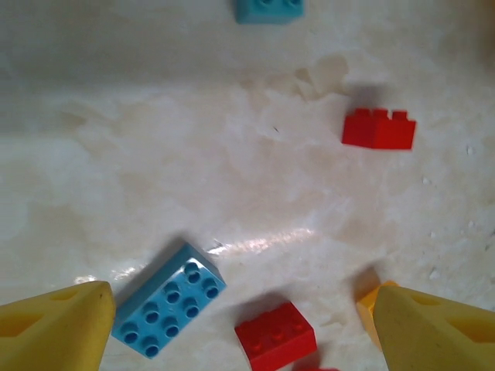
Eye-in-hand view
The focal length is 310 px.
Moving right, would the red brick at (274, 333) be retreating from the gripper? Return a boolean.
True
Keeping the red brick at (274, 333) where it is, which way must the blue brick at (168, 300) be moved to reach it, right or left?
Right
